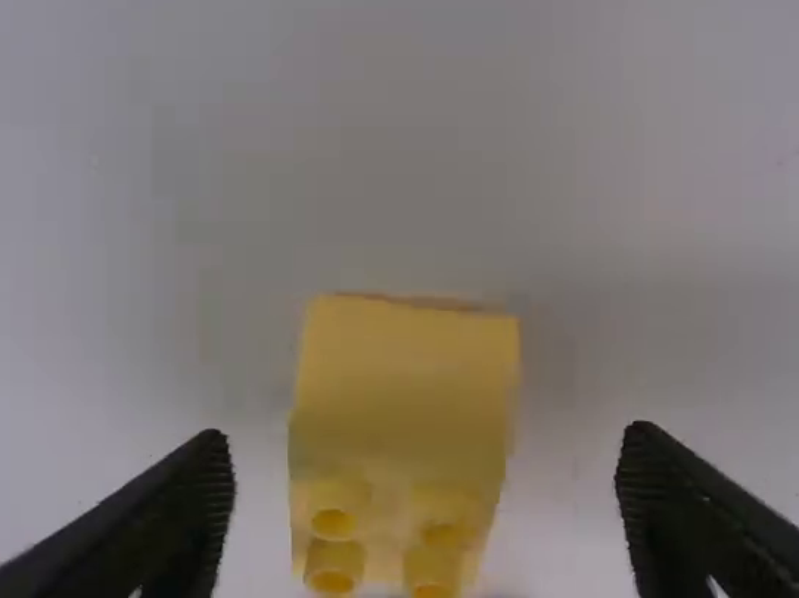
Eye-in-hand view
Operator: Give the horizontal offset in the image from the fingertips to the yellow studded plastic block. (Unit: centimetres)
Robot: left by 0.3
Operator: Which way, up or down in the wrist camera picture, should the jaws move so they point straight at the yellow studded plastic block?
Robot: up
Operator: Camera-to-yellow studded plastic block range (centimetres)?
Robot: 8.1
